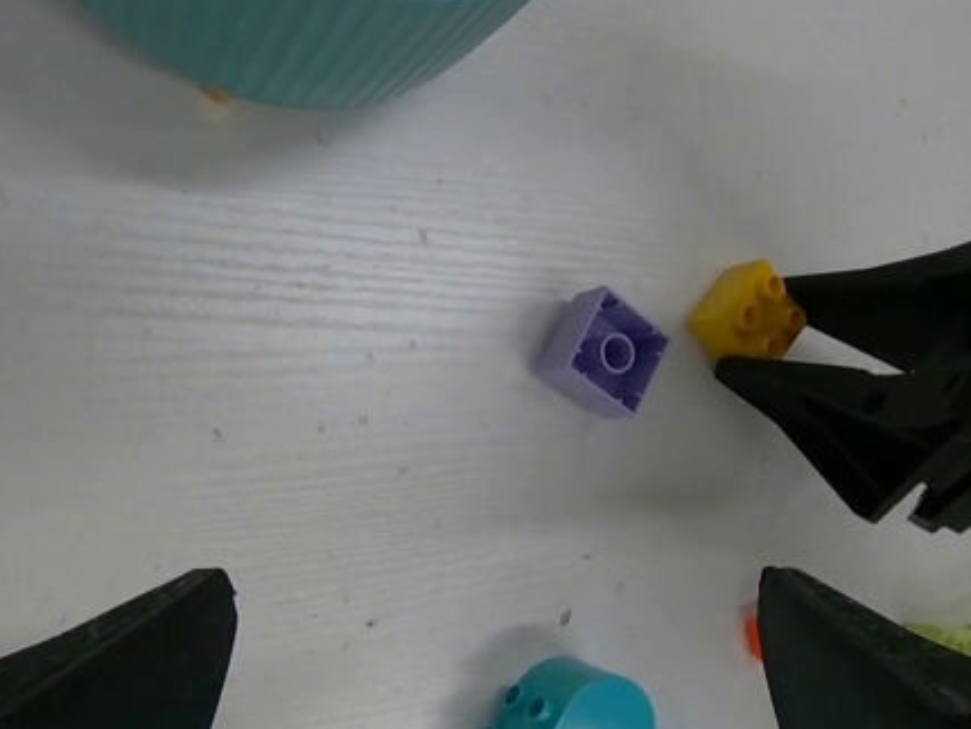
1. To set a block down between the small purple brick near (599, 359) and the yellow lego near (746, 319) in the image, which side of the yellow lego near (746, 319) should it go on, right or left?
left
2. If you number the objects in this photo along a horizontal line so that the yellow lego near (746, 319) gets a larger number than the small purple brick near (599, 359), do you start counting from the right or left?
left
